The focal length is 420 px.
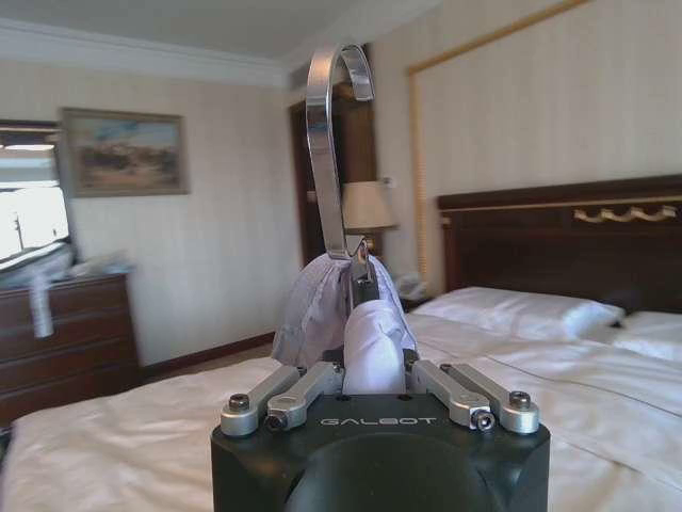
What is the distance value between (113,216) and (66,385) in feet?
4.03

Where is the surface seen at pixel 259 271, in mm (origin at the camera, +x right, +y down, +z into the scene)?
(-764, 92, 3843)

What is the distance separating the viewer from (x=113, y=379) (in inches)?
106.99

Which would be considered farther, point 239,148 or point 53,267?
point 239,148

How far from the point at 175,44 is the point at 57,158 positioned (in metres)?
1.24

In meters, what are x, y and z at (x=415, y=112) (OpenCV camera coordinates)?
(0.454, -0.939, 2.644)

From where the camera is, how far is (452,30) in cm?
234.6

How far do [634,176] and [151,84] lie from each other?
10.577ft

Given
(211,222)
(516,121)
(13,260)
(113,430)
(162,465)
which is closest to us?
(162,465)

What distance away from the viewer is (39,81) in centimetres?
279.5

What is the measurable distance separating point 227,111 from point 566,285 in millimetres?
2938

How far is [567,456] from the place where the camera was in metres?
0.90

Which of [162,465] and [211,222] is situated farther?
[211,222]

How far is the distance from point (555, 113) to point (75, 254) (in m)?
2.98

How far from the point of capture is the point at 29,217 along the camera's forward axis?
2772 millimetres

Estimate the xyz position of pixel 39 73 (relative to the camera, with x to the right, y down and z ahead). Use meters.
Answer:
(-2.035, -1.264, 2.793)

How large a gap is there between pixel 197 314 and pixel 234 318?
33.8 centimetres

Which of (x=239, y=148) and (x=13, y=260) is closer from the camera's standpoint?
(x=13, y=260)

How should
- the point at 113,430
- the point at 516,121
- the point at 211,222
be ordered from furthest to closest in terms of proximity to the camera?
the point at 211,222, the point at 516,121, the point at 113,430

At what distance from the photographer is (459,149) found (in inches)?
95.46

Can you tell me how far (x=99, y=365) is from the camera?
2.66 m

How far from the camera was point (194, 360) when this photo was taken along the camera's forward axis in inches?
138.17

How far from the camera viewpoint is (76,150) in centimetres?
293.1
